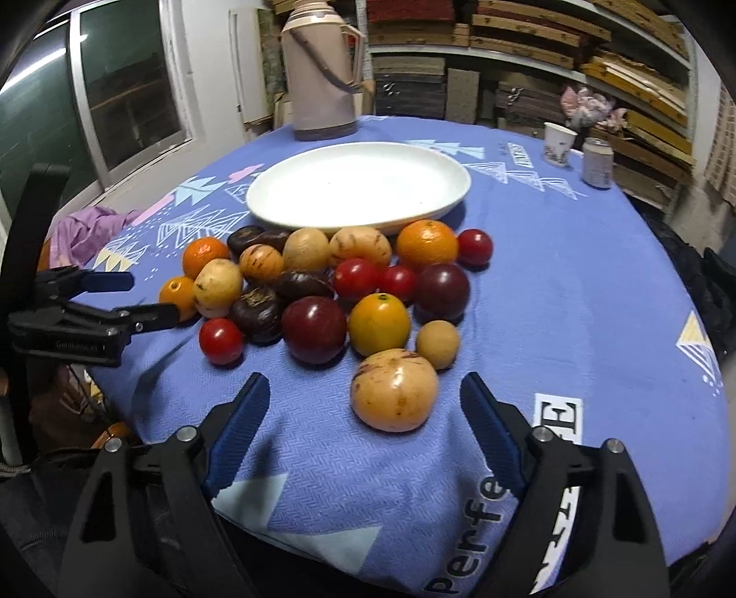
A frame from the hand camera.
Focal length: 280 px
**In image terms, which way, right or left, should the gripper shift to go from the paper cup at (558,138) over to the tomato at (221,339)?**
Left

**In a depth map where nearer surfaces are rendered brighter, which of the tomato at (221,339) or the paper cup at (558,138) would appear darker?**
The paper cup

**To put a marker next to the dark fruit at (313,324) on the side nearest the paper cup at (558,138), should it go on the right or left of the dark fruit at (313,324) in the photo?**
Right

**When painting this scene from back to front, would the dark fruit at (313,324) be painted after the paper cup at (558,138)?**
Yes

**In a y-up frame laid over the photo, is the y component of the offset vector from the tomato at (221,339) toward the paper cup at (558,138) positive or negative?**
Positive

